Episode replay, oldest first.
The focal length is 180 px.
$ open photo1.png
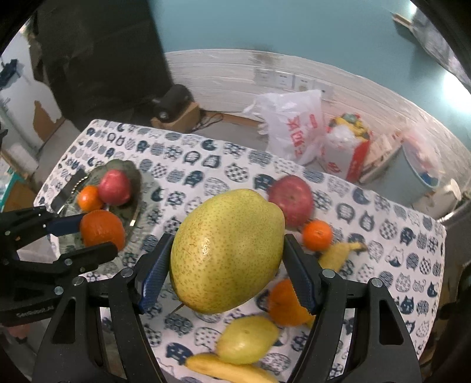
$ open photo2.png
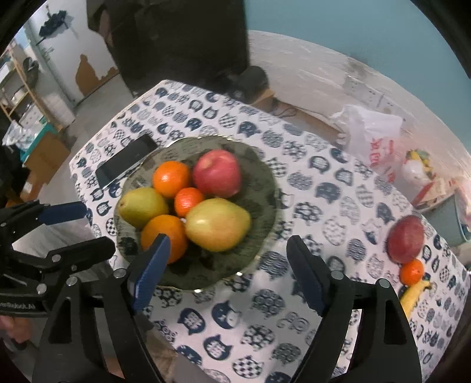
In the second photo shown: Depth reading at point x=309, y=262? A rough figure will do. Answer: ~84 mm
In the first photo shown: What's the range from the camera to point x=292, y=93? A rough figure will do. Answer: ~615 mm
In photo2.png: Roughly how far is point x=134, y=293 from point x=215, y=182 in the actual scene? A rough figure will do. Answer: ~192 mm
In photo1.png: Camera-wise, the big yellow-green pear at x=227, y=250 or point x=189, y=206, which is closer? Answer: The big yellow-green pear at x=227, y=250
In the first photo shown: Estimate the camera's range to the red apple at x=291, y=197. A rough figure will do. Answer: ~231 mm
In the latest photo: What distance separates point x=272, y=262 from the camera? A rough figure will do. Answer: ~217 mm
